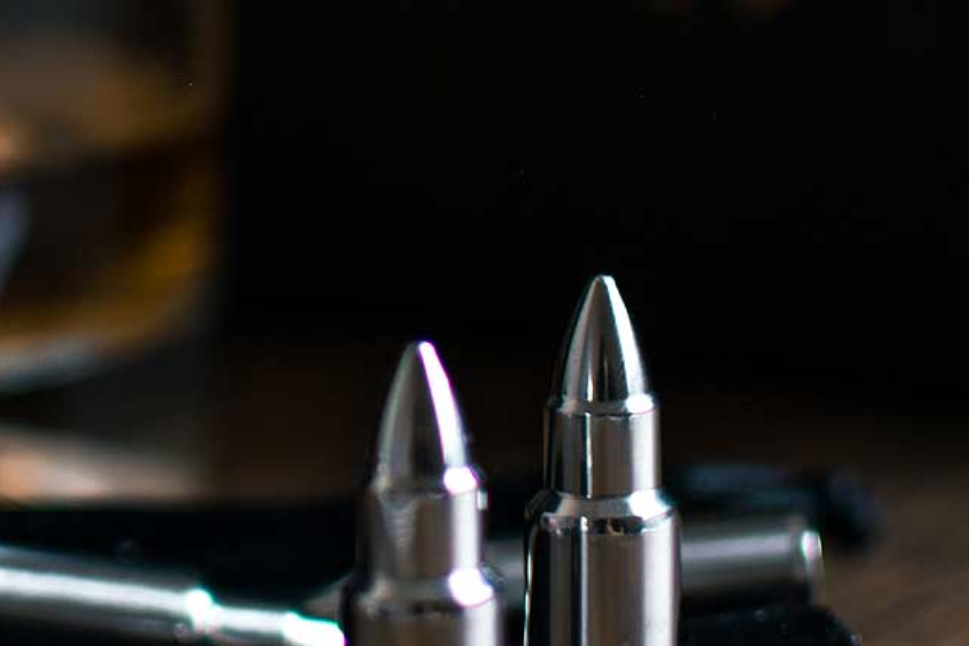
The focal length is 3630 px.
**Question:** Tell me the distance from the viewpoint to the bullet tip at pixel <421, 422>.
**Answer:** Looks like 27.6 centimeters.

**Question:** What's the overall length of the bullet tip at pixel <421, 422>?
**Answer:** That's around 1.1 centimeters.

